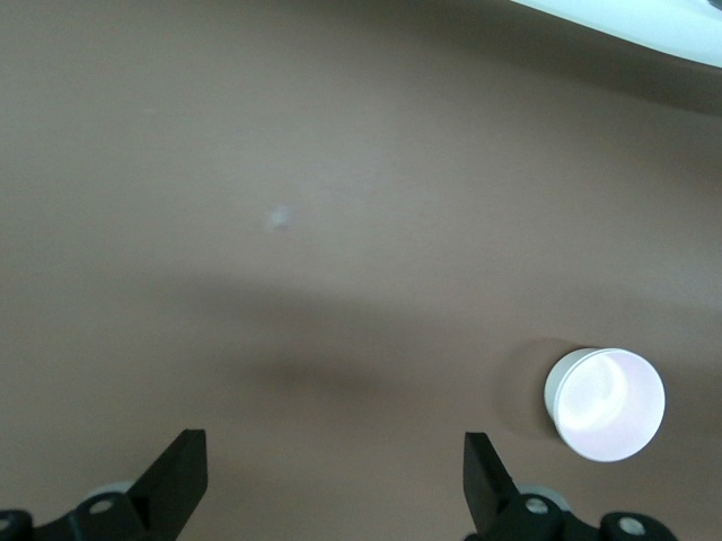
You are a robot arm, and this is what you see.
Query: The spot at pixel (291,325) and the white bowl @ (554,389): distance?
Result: Best guess: 11.5 in.
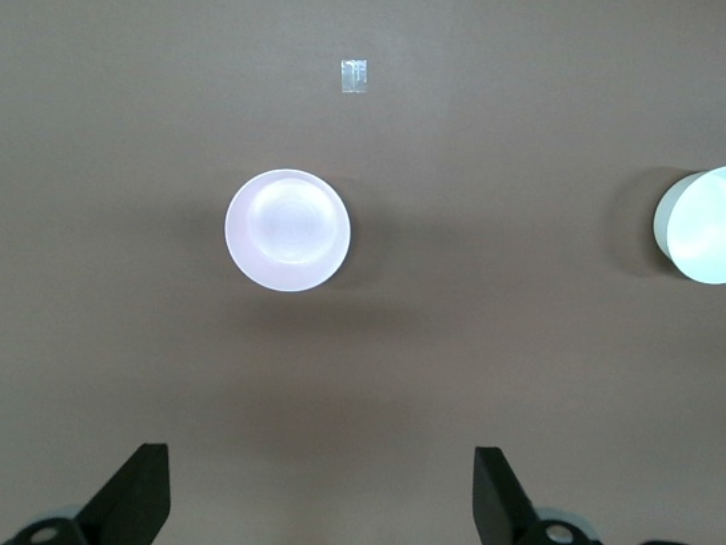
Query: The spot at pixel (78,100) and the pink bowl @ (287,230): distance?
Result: Best guess: 9.4 in.
